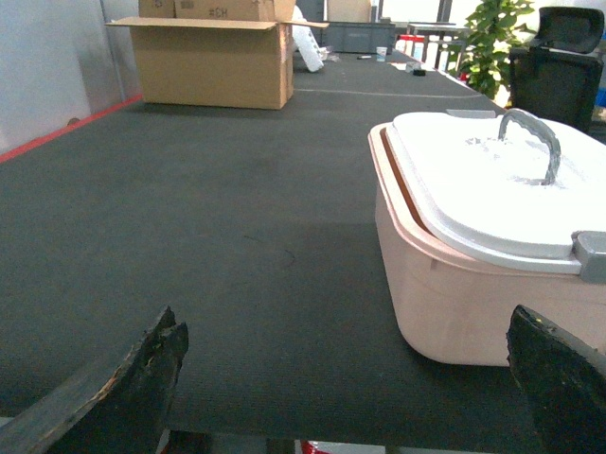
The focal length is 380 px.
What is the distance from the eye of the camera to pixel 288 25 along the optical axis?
3.914 feet

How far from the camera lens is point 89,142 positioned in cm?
89.3

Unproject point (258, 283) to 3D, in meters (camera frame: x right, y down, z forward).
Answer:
(-0.063, 0.057, 0.456)

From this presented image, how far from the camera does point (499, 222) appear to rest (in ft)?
0.863

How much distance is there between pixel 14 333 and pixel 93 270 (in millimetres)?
109

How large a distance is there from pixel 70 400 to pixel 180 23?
1.181 m

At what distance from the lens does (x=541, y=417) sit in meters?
0.087

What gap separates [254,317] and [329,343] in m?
0.086

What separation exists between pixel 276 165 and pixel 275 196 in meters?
0.146

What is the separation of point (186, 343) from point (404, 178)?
0.280m

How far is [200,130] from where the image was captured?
99.6cm

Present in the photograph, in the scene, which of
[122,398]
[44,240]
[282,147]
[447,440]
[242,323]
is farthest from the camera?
[282,147]

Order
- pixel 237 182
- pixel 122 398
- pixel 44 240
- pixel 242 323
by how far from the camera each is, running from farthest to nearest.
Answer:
pixel 237 182 → pixel 44 240 → pixel 242 323 → pixel 122 398

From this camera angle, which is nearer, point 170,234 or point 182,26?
point 170,234

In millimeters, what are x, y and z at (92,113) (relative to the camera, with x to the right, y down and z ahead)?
(-632, -355, 1095)

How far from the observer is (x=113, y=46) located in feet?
3.817

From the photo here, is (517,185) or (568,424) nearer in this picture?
(568,424)

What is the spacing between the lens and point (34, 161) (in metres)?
0.785

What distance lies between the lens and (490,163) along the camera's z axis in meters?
0.366

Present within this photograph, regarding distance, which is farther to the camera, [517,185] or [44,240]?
[44,240]

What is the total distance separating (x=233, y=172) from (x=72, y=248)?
0.327 metres

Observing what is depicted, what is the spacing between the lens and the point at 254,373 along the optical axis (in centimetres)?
34.9

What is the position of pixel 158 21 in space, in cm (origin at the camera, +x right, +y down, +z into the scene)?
(-42.9, -60.3, 106.5)
